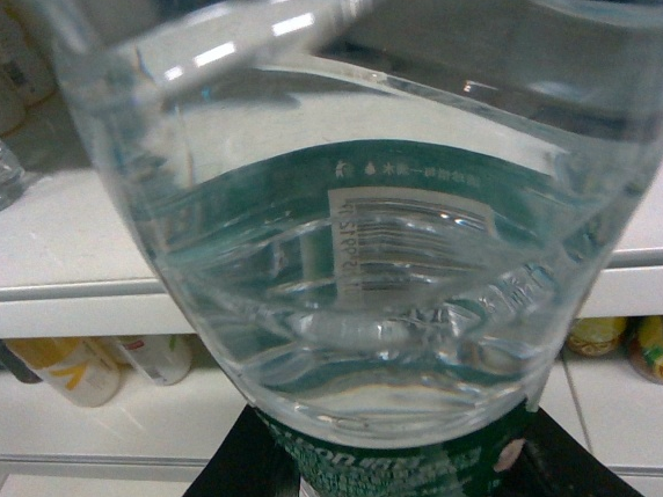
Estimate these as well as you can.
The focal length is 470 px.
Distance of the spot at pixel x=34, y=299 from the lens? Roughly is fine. 30 cm
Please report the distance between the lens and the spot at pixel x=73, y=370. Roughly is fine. 52 cm
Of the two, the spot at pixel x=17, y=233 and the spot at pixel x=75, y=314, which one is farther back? The spot at pixel x=17, y=233
